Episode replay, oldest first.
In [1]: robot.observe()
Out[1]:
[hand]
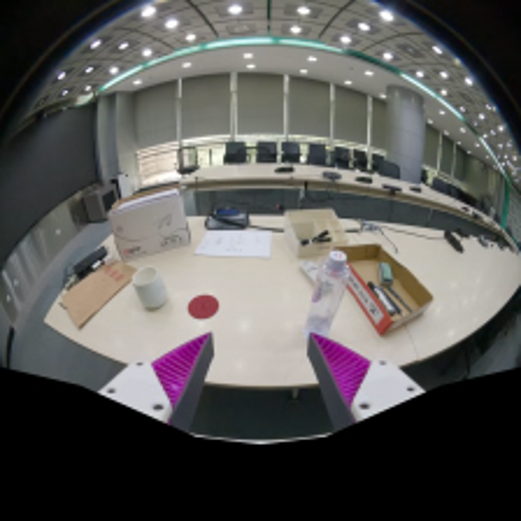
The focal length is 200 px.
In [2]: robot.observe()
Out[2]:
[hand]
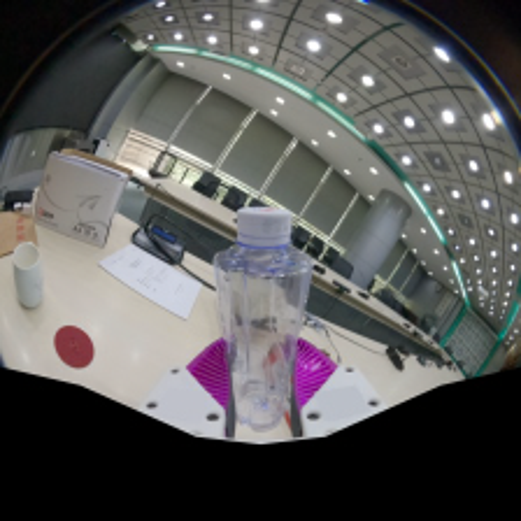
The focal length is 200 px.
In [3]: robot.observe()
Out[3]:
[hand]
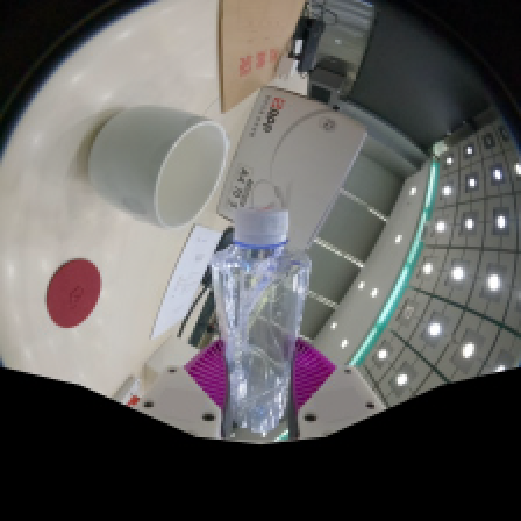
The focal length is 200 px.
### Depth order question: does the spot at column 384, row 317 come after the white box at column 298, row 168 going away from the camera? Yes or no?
Yes.

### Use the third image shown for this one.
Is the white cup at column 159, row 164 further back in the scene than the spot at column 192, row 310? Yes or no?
No.

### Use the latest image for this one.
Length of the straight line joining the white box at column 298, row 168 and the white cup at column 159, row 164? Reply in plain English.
About 317 mm apart.

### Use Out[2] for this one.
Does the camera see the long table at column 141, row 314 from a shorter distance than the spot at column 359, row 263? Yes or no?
Yes.

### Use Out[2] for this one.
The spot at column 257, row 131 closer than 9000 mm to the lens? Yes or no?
Yes.

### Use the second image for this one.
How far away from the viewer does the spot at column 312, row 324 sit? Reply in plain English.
858 mm, roughly.

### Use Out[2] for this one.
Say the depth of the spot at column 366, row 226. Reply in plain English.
I'd say 4397 mm.

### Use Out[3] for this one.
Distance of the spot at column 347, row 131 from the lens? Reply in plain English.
Depth: 289 mm.

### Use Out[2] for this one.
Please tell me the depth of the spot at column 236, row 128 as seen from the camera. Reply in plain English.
Looks like 4347 mm.

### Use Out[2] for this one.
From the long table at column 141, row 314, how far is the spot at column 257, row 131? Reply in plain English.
About 5365 mm.

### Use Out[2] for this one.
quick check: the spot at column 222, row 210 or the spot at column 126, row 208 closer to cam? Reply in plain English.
It looks like the spot at column 222, row 210 is nearer.

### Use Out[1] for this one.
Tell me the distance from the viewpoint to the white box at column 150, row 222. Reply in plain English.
Estimated at 681 mm.

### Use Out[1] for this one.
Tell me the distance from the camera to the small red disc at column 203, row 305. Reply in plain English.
Its depth is about 545 mm.

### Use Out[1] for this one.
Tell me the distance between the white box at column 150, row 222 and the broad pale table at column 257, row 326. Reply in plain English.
~550 mm

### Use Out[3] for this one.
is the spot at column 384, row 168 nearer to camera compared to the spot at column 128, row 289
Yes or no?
No.

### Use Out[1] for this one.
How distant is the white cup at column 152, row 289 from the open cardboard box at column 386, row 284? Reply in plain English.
I get 725 mm.

